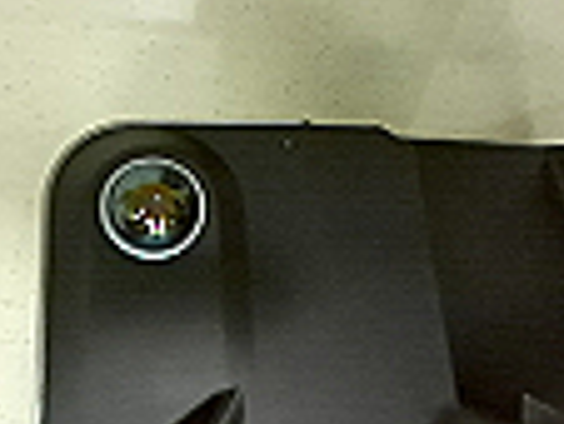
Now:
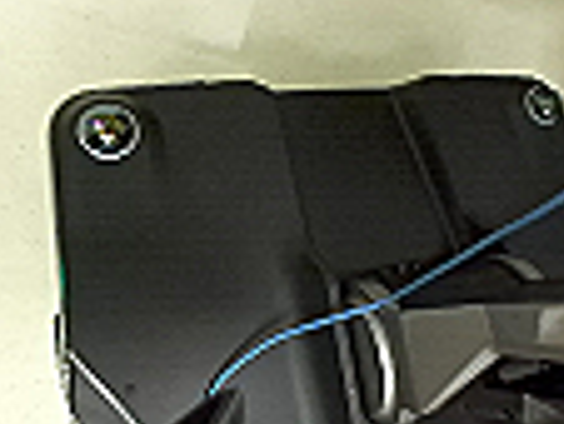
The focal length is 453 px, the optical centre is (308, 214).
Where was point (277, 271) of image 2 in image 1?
out of view
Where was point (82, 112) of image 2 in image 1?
[112, 172]
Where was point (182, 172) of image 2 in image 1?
[270, 282]
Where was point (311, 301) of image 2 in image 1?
out of view
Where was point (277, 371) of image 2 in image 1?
out of view
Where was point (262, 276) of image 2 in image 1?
out of view
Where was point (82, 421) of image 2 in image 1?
out of view
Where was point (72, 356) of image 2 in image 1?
out of view
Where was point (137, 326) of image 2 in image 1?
out of view
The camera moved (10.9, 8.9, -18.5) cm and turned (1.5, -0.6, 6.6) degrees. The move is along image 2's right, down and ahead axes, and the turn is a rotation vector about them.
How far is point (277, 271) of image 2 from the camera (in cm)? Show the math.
Same point in image 1: out of view, so can't triangulate
Depth ≈ 42.8 cm
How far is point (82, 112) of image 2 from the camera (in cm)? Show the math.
Same point in image 1: (112, 172)
Lens distortion: small
Corrected for the turn = (112, 172) rotated by (-1.5, 0.6, -6.6) degrees = (115, 206)
Parallax in y = 206 - 112 = 94 px
Pixels from centre = 206 - 214 = -8 px
Depth = (focal length × move down - pixels from centre × move ahead) / parallax = (453 × 8.9 - (-8) × (-18.5)) / 94 = (4031.7 - 148) / 94 = 3883.7 / 94 = 41.3 cm
